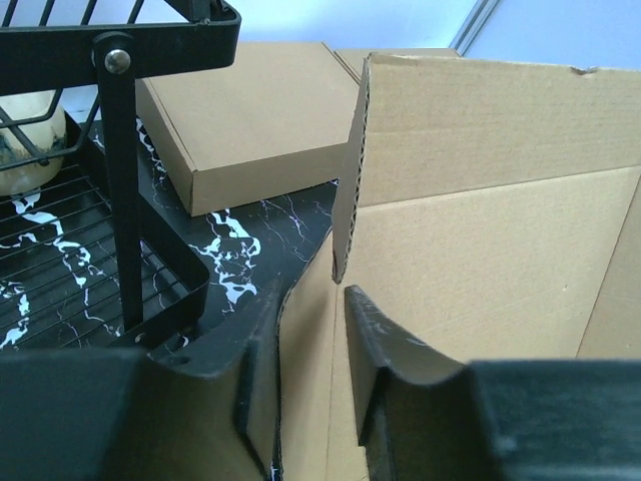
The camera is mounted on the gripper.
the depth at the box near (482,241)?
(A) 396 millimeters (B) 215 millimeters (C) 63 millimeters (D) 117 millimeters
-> B
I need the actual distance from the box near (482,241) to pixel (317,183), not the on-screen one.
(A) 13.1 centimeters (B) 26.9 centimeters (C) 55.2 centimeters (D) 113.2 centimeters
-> B
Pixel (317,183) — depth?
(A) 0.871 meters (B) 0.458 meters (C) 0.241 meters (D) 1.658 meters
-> B
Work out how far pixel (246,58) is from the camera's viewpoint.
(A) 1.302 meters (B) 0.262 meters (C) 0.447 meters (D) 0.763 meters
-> C
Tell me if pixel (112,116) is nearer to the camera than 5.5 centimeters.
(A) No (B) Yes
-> A
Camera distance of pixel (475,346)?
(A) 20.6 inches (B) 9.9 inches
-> B
